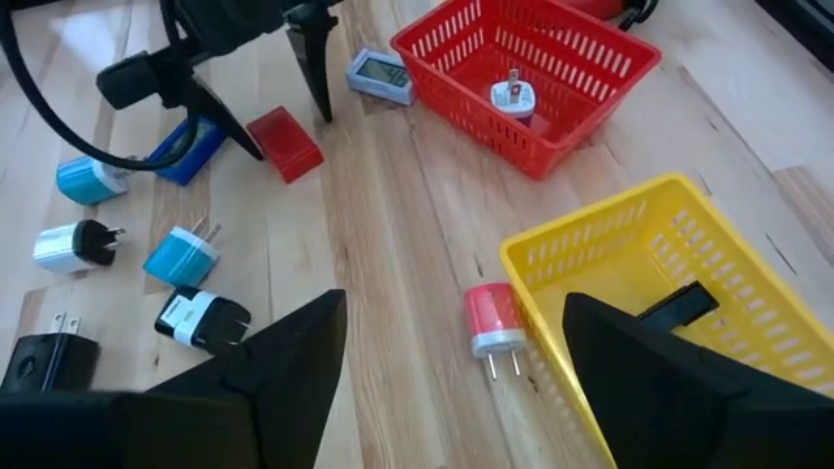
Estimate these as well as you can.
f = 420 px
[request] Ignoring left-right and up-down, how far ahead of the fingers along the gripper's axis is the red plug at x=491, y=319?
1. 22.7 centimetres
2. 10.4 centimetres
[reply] 2.
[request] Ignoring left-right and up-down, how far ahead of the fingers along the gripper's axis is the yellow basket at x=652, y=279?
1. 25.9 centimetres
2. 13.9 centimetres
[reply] 2.
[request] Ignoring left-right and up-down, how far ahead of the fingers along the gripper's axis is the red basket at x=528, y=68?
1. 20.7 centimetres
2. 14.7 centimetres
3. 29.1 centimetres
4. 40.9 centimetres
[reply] 3.
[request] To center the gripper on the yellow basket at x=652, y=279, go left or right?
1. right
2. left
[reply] 1.
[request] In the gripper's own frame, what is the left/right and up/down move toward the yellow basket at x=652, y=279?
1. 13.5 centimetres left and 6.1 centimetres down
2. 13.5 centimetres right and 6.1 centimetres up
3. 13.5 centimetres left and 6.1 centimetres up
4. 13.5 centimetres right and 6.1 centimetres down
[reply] 4.
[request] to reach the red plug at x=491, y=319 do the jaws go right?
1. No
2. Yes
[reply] 2.
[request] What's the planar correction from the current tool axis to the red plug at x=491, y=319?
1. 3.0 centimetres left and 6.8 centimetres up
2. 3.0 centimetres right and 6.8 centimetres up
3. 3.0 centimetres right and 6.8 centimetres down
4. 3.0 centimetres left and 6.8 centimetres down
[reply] 3.
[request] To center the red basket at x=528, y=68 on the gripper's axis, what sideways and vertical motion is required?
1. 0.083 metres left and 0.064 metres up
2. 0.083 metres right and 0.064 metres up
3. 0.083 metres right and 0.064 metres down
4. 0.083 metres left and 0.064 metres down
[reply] 2.
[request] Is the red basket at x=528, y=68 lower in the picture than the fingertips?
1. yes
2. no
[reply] 2.
